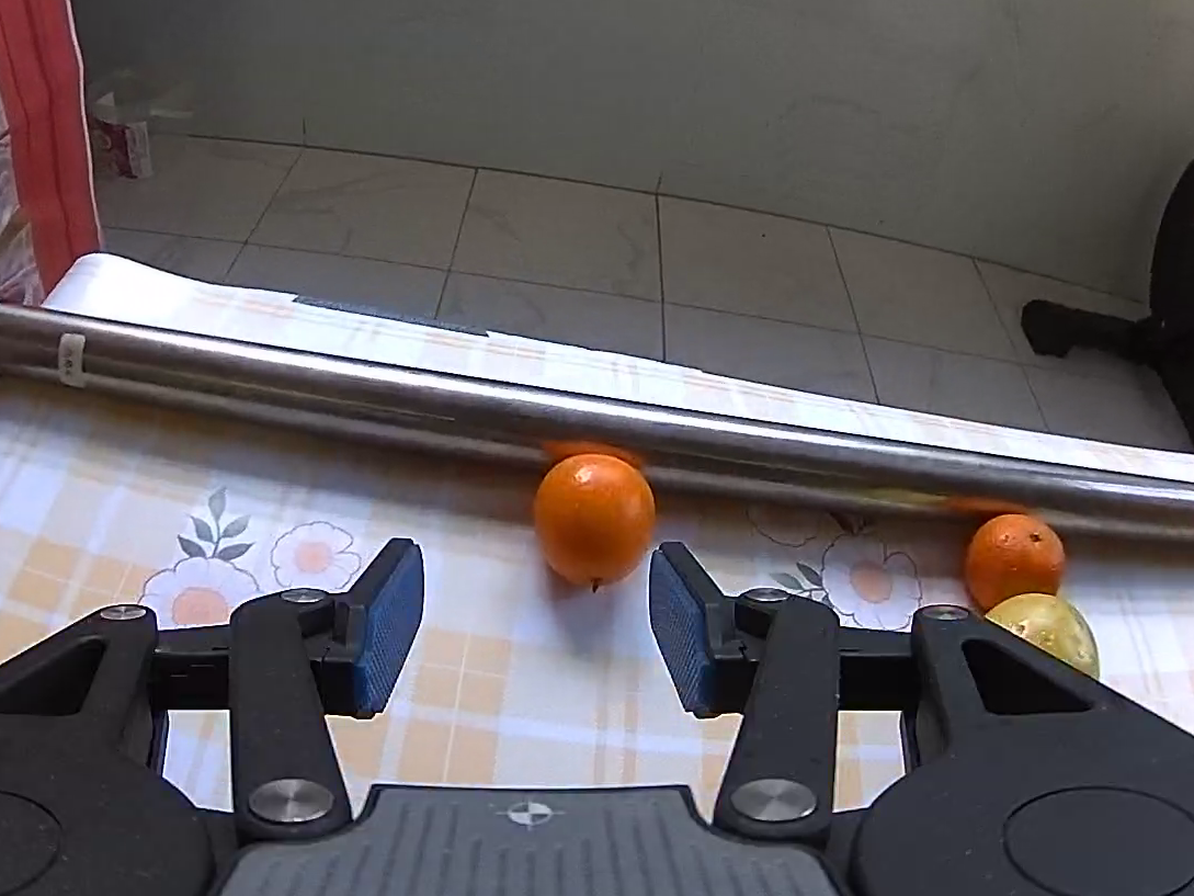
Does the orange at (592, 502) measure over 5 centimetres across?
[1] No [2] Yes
1
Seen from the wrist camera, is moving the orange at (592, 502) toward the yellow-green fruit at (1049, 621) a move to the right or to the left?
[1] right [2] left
1
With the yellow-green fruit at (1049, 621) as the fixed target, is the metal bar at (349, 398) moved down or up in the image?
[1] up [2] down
2
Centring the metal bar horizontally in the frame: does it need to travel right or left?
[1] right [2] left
1
